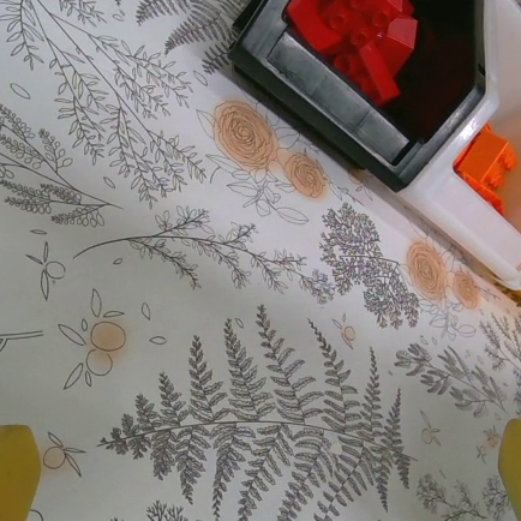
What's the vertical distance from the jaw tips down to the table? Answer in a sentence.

The tips are 8.8 cm up.

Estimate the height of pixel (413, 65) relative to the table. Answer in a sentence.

It's 3.7 cm up.

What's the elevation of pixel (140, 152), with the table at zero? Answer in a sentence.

It's 0.0 cm up.

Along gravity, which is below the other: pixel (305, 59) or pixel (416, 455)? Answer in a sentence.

It's pixel (416, 455).

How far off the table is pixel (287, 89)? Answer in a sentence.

Its height is 2.9 cm.

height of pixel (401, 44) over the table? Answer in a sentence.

Its height is 4.6 cm.

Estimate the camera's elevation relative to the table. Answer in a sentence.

The camera is at 17.0 cm.

